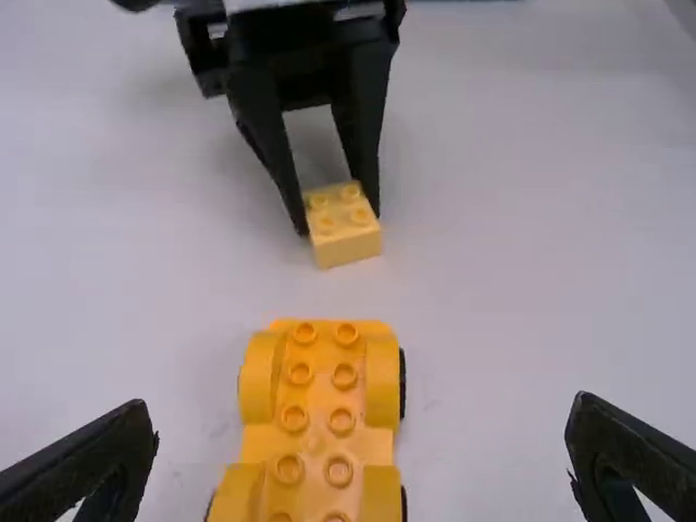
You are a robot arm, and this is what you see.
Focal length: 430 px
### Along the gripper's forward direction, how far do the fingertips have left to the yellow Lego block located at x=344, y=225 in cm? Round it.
~12 cm

